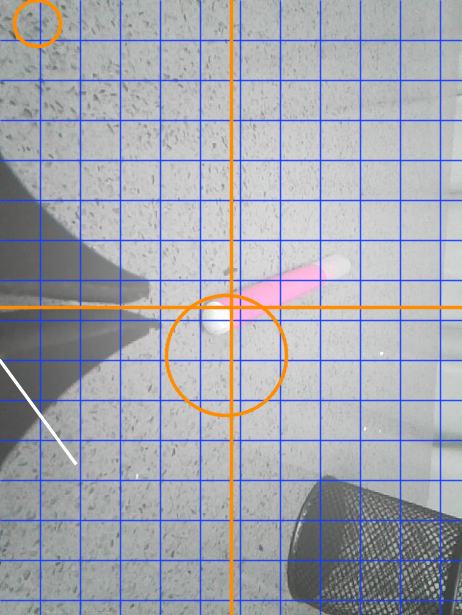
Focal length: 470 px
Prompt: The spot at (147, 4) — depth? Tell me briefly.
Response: Around 171 millimeters.

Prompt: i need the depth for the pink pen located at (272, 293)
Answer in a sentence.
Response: It's roughly 236 millimeters from the lens.

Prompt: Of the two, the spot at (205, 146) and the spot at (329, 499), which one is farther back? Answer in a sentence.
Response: The more distant is the spot at (329, 499).

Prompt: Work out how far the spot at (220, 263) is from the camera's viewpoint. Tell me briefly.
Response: 219 millimeters.

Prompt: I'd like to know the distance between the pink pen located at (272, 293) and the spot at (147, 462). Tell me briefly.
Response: Best guess: 97 millimeters.

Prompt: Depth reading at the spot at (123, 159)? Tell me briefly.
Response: Looks like 168 millimeters.

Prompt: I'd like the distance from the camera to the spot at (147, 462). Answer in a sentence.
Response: It's about 191 millimeters away.

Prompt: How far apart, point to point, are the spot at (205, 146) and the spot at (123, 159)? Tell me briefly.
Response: 46 millimeters or so.

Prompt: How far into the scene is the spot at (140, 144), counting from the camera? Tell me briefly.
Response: Maybe 174 millimeters.

